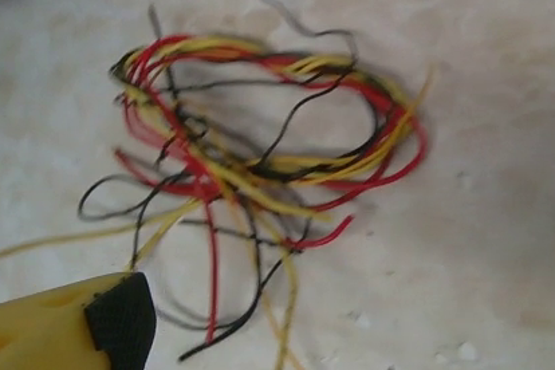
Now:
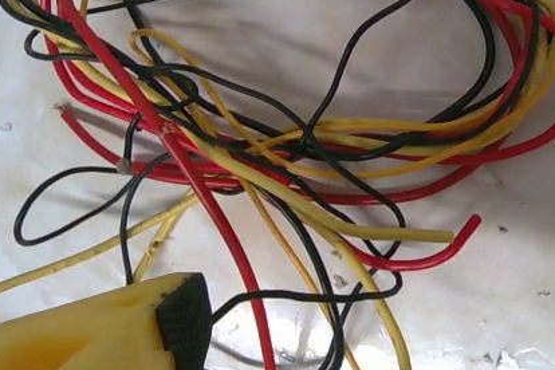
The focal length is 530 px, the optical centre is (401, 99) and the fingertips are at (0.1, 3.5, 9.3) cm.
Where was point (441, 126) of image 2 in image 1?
[337, 160]
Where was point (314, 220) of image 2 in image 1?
[258, 206]
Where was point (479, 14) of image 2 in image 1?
[370, 108]
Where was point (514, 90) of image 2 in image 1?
[378, 143]
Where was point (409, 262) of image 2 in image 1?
[310, 242]
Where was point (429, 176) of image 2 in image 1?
[332, 197]
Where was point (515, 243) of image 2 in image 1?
[377, 242]
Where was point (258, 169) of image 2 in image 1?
[231, 170]
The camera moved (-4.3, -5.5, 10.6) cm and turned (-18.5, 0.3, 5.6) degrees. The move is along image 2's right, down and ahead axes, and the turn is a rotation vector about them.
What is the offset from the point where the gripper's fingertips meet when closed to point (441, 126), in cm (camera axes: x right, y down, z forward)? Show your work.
Same point in image 1: (337, 160)
Lens distortion: small
With the camera's turn undone = (337, 160) rotated by (18.5, -0.3, -5.6) degrees = (331, -6)
Parallax in y = -6 - 126 = -132 px
Pixels from centre = -6 - 99 = -105 px
Depth = (focal length * move down - pixels from centre * move ahead) / parallax = (530 * (-5.5) - (-105) * 10.6) / (-132) = (-2915 - (-1113)) / (-132) = -1802 / (-132) = 13.7 cm
Right of the camera = (x - centre x) * depth / focal length = (441 - 401) * 13.7 / 530 = 1.0 cm
Down from the camera = (y - centre y) * depth / focal length = (126 - 99) * 13.7 / 530 = 0.7 cm
From the fingertips = (right, down, depth) - fingertips = (1.0, 0.7, 13.7) - (0.1, 3.5, 9.3) = (0.9, -2.8, 4.4) cm
Between the fingers? no
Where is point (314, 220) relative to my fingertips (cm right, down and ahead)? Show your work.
Same point in image 1: (258, 206)
Lens distortion: small
With the camera's turn undone = (258, 206) rotated by (18.5, -0.3, -5.6) degrees = (260, 47)
Parallax in y = 47 - 220 = -173 px
Pixels from centre = 47 - 99 = -52 px
Depth = (focal length * move down - pixels from centre * move ahead) / parallax = (530 * (-5.5) - (-52) * 10.6) / (-173) = (-2915 - (-551.2)) / (-173) = -2363.8 / (-173) = 13.7 cm
Right of the camera = (x - centre x) * depth / focal length = (314 - 401) * 13.7 / 530 = -2.2 cm
Down from the camera = (y - centre y) * depth / focal length = (220 - 99) * 13.7 / 530 = 3.1 cm
From the fingertips = (right, down, depth) - fingertips = (-2.2, 3.1, 13.7) - (0.1, 3.5, 9.3) = (-2.3, -0.4, 4.4) cm
Between the fingers? no
